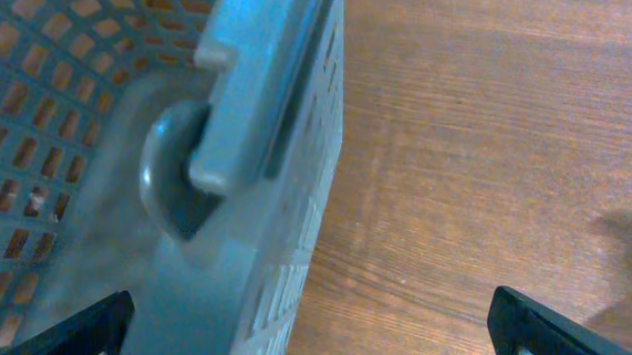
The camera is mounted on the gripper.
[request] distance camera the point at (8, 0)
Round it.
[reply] roughly 25 centimetres
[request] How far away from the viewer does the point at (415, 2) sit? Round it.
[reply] roughly 37 centimetres
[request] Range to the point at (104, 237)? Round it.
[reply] roughly 34 centimetres
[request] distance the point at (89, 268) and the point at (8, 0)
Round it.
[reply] roughly 22 centimetres
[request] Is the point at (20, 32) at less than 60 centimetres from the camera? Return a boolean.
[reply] true
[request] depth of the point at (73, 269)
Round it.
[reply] roughly 33 centimetres
